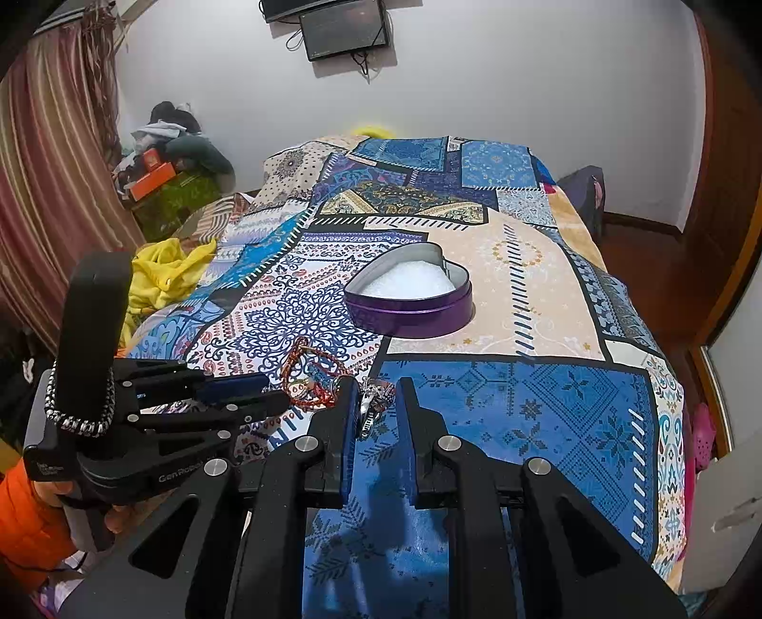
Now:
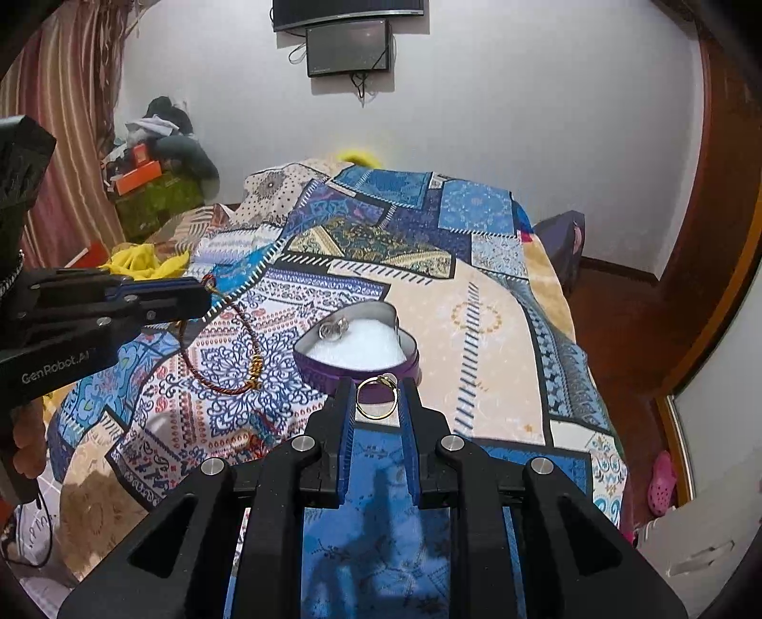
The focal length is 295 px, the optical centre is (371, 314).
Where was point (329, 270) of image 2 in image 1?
[365, 227]
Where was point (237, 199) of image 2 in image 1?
[257, 187]
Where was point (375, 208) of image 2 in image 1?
[398, 174]
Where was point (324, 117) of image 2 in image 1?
[331, 98]
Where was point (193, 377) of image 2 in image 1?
[240, 338]
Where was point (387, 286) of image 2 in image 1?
[425, 234]
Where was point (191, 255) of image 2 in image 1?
[218, 242]
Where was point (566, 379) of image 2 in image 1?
[612, 304]
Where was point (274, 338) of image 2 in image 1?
[319, 293]
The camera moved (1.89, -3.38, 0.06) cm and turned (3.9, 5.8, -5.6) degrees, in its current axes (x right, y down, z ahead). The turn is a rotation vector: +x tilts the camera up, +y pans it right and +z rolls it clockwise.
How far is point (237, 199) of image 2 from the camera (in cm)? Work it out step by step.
Same point in image 1: (257, 187)
Lens distortion: too large to triangulate
Depth by eye ~ 162.8 cm
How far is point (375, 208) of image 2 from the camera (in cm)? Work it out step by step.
Same point in image 1: (398, 174)
Lens distortion: too large to triangulate
Depth by eye ~ 71.0 cm
